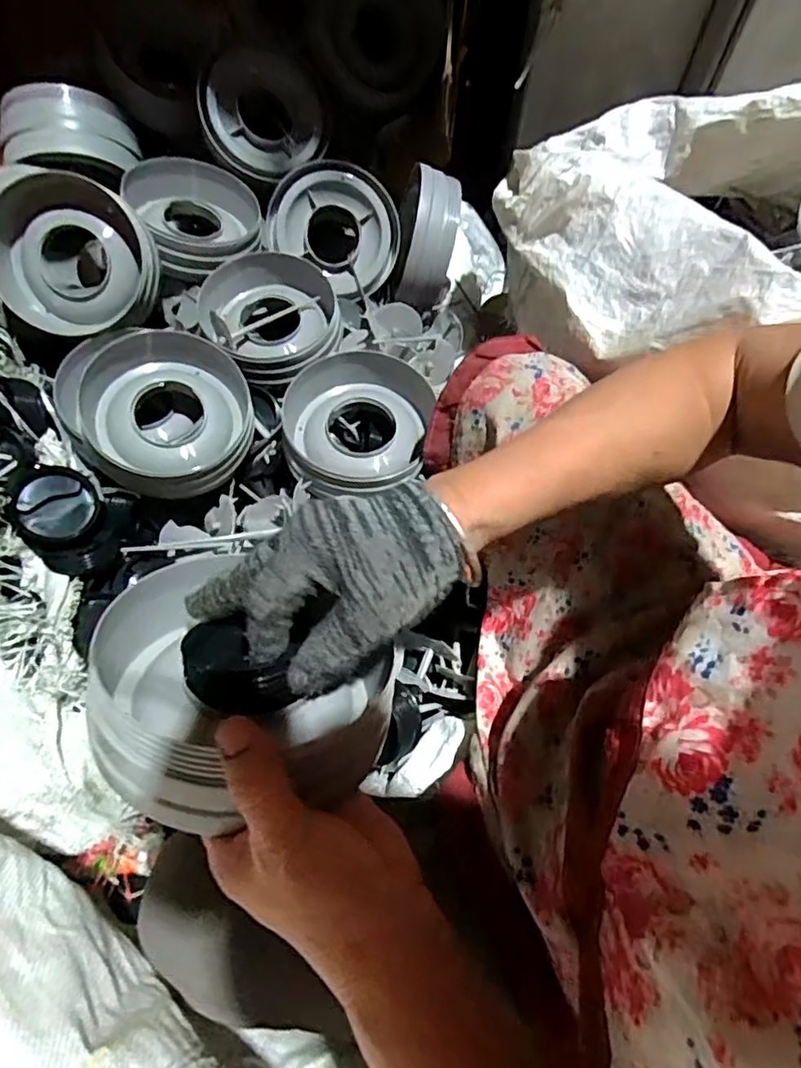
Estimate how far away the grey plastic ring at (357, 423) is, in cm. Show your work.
Edges: (280, 409), (433, 409)
Actual span ≈ 15.6 cm
Span in the image = 433 - 280 = 153 px
Focal length ≈ 590 px
Distance from the camera = focal length · actual span / span in the image = 590 · 15.6 / 153 = 60.2 cm
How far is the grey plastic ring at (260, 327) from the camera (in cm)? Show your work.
Edges: (198, 319), (341, 319)
Actual span ≈ 16.4 cm
Span in the image = 341 - 198 = 143 px
Distance from the camera = focal length · actual span / span in the image = 590 · 16.4 / 143 = 67.7 cm
